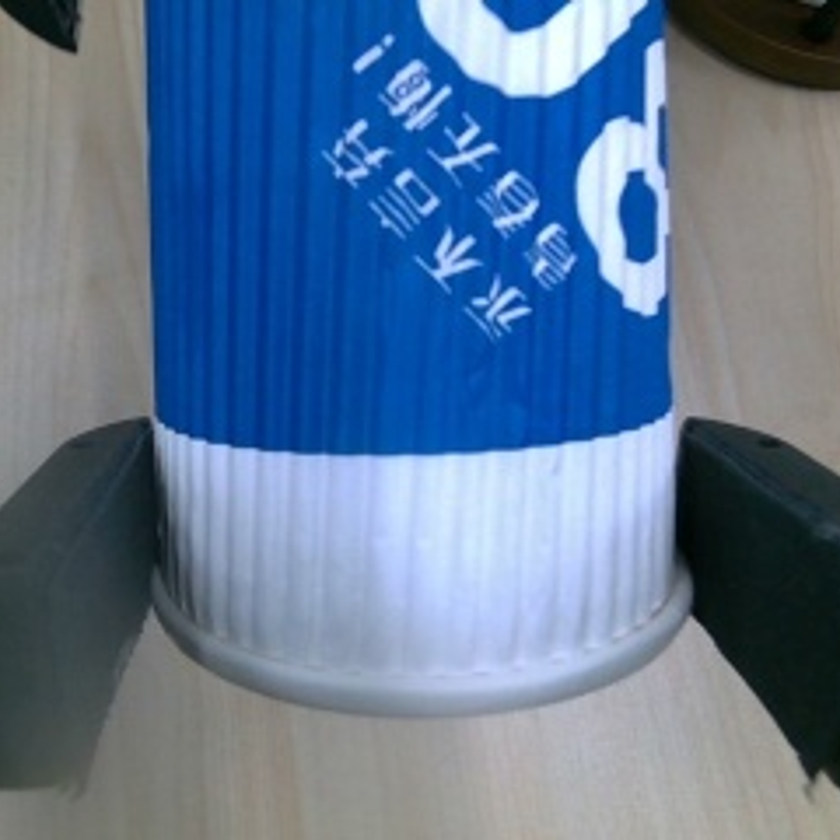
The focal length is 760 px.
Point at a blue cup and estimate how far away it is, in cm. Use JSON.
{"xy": [411, 316], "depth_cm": 6.8}
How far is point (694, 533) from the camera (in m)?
0.090
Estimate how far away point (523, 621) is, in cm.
7.3
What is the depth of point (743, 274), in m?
0.201
